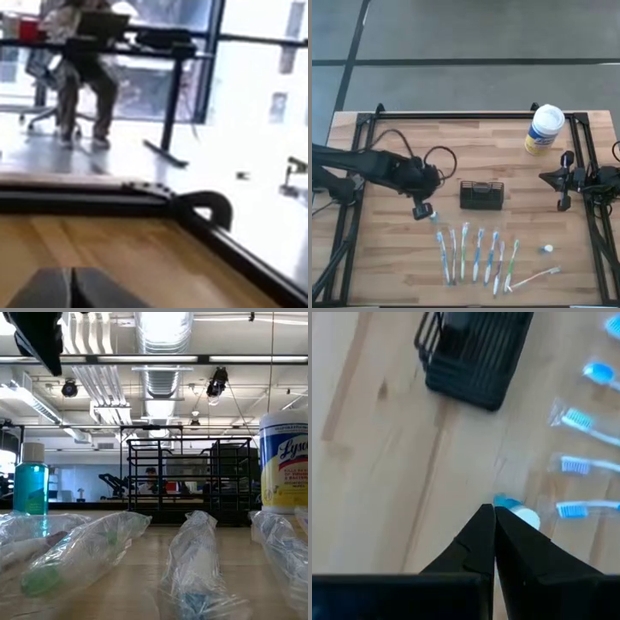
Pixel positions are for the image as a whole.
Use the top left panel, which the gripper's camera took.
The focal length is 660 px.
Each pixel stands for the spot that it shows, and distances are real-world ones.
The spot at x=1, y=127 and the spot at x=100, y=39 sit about 81 cm from each other.
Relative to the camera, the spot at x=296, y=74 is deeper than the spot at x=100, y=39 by 96 cm.
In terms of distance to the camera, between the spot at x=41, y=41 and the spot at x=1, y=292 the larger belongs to the spot at x=41, y=41.
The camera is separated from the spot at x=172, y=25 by 463 cm.
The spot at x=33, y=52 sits 395 cm from the camera.
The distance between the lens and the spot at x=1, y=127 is 405 cm.
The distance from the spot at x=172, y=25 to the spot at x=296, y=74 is 93 cm.
